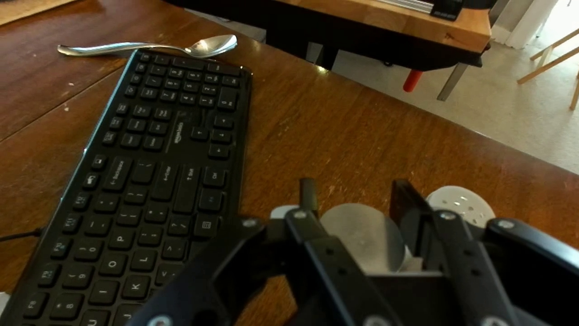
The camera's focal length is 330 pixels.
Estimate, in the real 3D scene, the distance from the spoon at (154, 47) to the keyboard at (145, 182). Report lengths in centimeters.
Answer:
20.6
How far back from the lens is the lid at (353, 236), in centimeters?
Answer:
15.8
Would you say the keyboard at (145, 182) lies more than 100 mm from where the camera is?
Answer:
Yes.
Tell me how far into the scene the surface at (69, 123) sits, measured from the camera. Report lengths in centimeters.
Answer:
32.7
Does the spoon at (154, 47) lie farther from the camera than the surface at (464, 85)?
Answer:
No.
